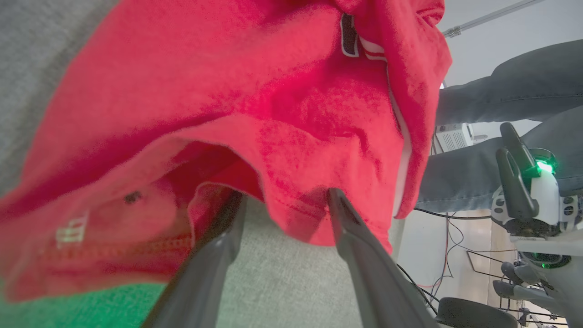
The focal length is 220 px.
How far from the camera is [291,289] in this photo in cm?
11.6

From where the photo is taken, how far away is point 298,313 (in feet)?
0.388

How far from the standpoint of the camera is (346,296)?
0.472 ft
